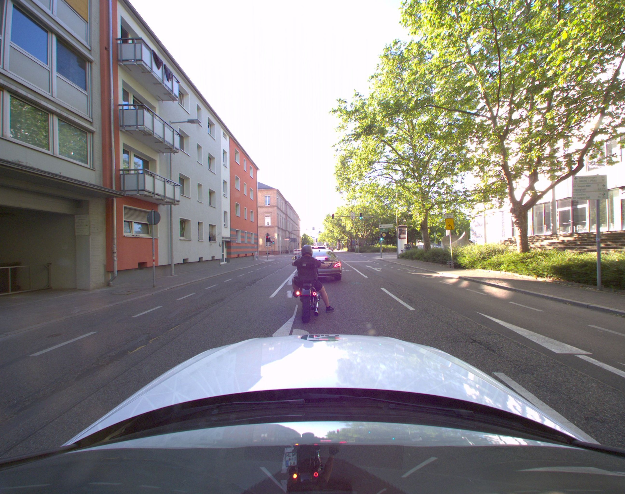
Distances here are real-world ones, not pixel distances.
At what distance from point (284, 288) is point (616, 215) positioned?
2610 cm

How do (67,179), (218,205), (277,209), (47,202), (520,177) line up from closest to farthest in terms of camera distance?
(67,179) < (47,202) < (520,177) < (218,205) < (277,209)

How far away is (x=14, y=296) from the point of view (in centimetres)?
768

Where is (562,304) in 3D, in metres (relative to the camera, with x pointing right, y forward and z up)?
(6.55, 6.24, -1.54)

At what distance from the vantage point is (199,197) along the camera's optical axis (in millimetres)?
17046

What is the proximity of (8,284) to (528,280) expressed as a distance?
19.6 metres

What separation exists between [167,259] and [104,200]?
439 centimetres

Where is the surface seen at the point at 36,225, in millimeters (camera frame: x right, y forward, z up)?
(-10903, 9080, 775)

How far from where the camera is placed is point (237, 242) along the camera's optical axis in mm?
24914

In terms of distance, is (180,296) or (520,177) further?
(520,177)

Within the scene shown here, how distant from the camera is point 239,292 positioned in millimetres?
8488

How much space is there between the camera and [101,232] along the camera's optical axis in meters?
9.29

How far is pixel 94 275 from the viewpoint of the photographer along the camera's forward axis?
900 centimetres

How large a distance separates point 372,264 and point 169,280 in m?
14.2

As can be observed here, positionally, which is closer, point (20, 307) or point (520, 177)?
point (20, 307)

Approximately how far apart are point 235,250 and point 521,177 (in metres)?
22.1

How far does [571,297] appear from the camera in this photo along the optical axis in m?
6.51

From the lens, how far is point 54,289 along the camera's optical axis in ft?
29.3

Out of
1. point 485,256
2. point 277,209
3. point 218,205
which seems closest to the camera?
point 485,256

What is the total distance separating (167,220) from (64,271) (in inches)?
193

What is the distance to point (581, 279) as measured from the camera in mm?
7948

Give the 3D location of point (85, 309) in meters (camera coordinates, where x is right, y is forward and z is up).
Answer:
(-6.39, 6.45, -1.75)

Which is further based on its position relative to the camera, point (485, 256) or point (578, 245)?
point (578, 245)
